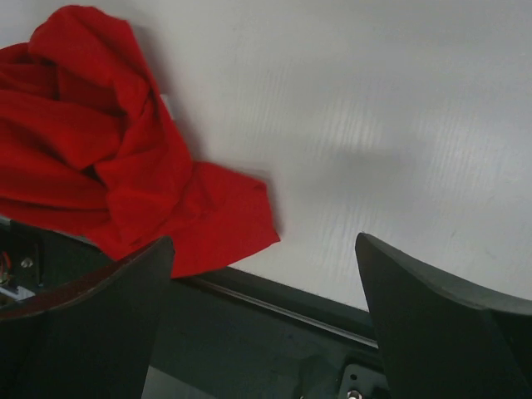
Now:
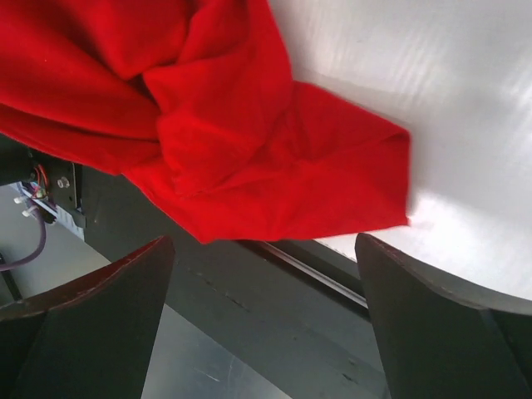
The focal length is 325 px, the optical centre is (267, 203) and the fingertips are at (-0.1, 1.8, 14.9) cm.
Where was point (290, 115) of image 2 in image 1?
[195, 182]
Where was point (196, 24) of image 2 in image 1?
[128, 135]
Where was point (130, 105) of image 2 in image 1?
[87, 188]
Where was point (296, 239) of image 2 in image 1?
[216, 269]
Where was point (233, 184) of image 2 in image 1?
[162, 232]
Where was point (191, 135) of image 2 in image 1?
[130, 201]
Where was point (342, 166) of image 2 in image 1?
[233, 210]
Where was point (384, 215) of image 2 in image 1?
[264, 238]
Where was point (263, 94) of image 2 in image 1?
[175, 172]
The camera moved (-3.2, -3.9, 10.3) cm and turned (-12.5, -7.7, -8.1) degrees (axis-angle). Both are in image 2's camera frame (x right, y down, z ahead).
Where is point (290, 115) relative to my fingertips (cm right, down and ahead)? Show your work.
Same point in image 1: (195, 182)
Lens distortion: small
With the camera's turn undone = (195, 182) rotated by (12.5, 7.7, 8.1) degrees = (247, 103)
Shift in x = 247 − 290 = -43 px
Pixels from centre = 247 − 267 = -20 px
Depth = (focal length × move right − pixels from centre × move ahead) / shift = (325 × (-3.2) − (-20) × 10.3) / (-43) = (-1040 − (-206)) / (-43) = -834 / (-43) = 19.4 cm
Right of the camera = (x − centre x) × depth / focal length = (290 − 267) × 19.4 / 325 = 1.4 cm
Down from the camera = (y − centre y) × depth / focal length = (115 − 203) × 19.4 / 325 = -5.3 cm
Offset = (right, down, depth) − fingertips = (1.4, -5.3, 19.4) − (-0.1, 1.8, 14.9) = (1.5, -7.1, 4.5) cm
Between the fingers? no
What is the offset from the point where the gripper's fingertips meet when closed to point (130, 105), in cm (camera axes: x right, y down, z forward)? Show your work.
Same point in image 1: (87, 188)
Lens distortion: small, but the parallax is too slight for a reliable depth
Depth ≈ 18.8 cm
Right of the camera ≈ -8.0 cm
Down from the camera ≈ -5.8 cm
Offset = (right, down, depth) − fingertips = (-8.0, -5.8, 18.8) − (-0.1, 1.8, 14.9) = (-7.9, -7.6, 3.9) cm
Between the fingers? no
